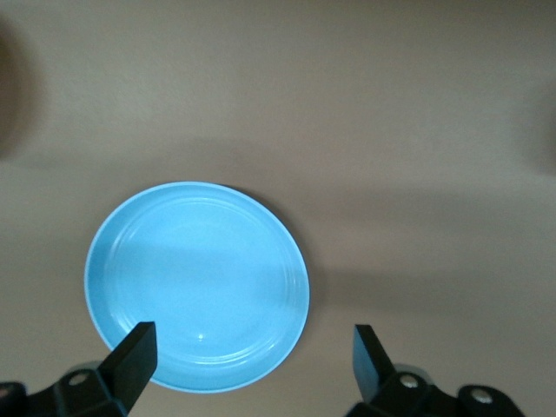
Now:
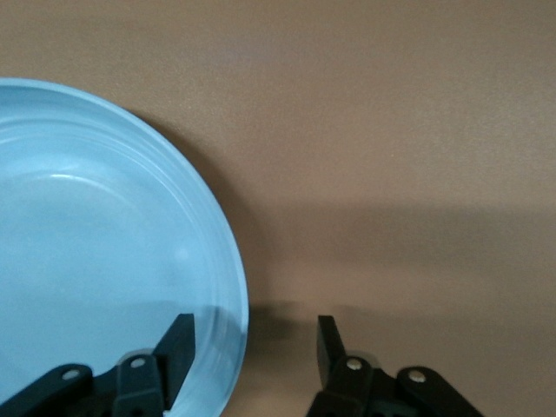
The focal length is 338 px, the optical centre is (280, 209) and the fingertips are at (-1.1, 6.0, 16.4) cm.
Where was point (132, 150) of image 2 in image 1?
[239, 209]
